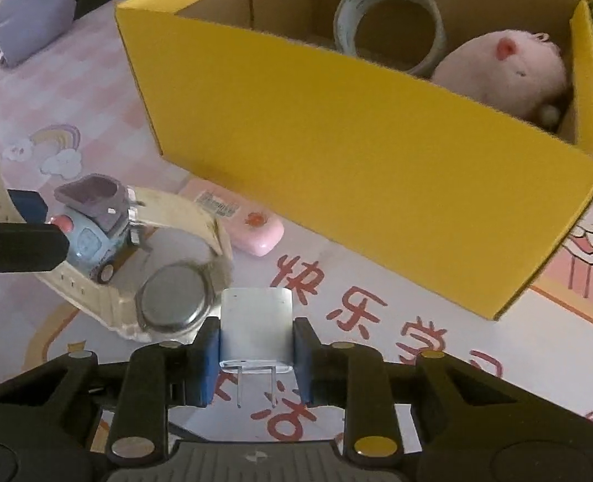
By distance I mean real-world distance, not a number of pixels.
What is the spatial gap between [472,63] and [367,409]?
228 mm

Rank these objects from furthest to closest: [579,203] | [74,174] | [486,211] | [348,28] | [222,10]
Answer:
1. [348,28]
2. [74,174]
3. [222,10]
4. [486,211]
5. [579,203]

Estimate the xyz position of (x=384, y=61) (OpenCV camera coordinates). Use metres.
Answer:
(0.083, -0.159, 0.342)

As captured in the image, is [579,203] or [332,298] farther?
[332,298]

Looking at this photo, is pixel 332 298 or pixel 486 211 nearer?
pixel 486 211

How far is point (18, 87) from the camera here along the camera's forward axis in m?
0.350

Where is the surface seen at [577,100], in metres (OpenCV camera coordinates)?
(0.141, -0.067, 0.161)

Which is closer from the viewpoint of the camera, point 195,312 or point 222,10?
point 195,312

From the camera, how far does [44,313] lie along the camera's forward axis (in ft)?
0.674

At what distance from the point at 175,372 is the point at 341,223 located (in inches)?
5.46

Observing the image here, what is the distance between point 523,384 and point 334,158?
150 mm

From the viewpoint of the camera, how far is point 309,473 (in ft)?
0.164

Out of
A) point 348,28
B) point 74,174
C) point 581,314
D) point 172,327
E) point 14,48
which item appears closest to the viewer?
point 172,327

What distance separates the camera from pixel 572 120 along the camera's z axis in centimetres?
16.7

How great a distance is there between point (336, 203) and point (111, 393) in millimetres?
145

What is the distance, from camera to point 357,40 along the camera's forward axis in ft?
1.145

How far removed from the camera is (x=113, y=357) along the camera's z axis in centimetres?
19.3

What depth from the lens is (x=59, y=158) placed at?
279 mm

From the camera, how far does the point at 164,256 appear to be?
8.76 inches

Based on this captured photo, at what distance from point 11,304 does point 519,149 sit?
0.273 metres

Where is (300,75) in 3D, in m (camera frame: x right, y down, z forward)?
(0.002, -0.064, 0.152)

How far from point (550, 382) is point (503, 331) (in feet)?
0.134

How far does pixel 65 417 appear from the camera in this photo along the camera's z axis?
0.059 m
